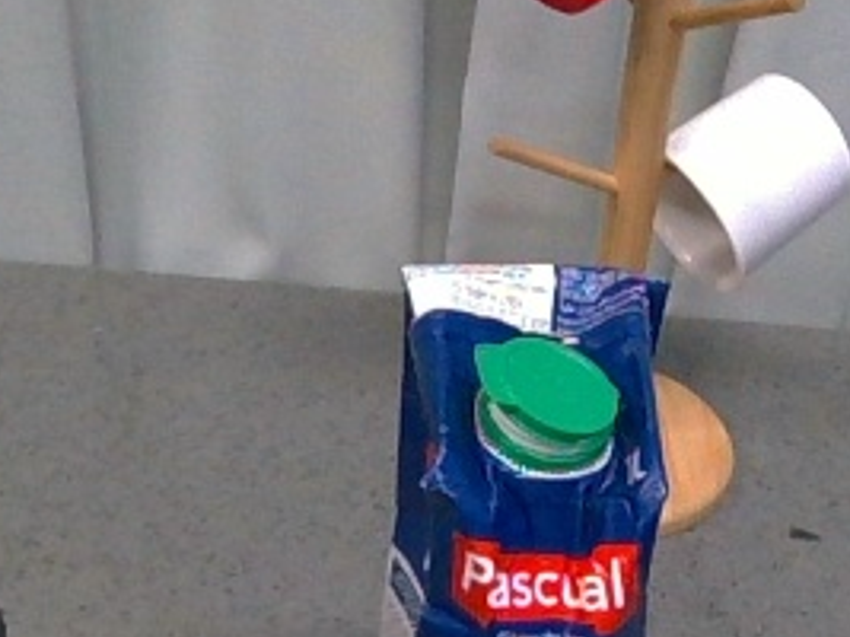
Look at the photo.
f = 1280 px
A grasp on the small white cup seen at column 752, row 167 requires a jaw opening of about 6.0 cm.
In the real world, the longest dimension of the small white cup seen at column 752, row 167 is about 8.6 cm.
